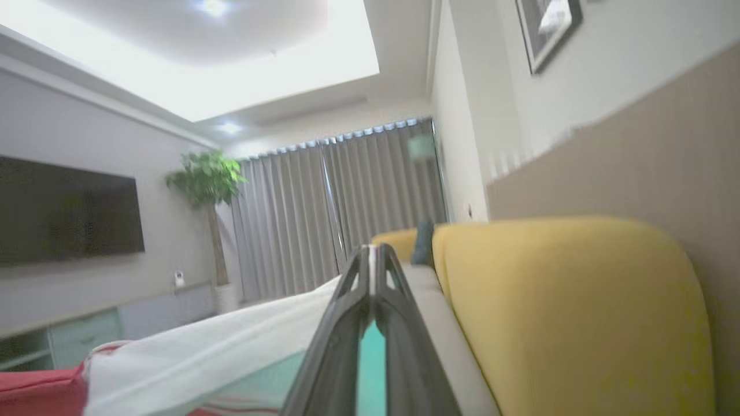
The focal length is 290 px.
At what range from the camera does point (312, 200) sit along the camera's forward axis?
3881mm

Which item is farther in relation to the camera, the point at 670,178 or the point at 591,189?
the point at 591,189

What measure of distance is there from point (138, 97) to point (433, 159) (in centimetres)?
325.4

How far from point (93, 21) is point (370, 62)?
86.22 inches

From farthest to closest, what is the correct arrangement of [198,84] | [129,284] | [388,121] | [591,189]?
[388,121]
[198,84]
[129,284]
[591,189]

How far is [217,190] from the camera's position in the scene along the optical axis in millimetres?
3319

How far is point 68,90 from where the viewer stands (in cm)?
219.4

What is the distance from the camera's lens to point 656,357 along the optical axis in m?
0.407

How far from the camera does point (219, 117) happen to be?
3.500 meters

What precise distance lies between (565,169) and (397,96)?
314.1 centimetres

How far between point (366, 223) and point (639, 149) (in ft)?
10.841

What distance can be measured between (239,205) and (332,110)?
184.7 centimetres

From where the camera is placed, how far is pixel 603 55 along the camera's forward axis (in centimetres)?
90.7

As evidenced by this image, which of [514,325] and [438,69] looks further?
[438,69]

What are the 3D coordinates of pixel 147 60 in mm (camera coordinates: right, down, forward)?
(-1929, -1477, 2383)

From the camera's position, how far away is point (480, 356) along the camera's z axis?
77.1 cm

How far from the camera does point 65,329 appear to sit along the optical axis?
5.547 feet

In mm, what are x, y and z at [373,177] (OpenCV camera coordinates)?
(42, -709, 3769)

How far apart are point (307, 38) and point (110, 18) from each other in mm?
1413

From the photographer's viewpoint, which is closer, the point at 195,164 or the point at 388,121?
the point at 195,164

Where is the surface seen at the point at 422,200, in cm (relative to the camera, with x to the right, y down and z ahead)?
(66.8, -39.4, 368.1)

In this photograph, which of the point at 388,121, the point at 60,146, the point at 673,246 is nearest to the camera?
the point at 673,246

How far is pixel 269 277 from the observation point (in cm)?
395.5
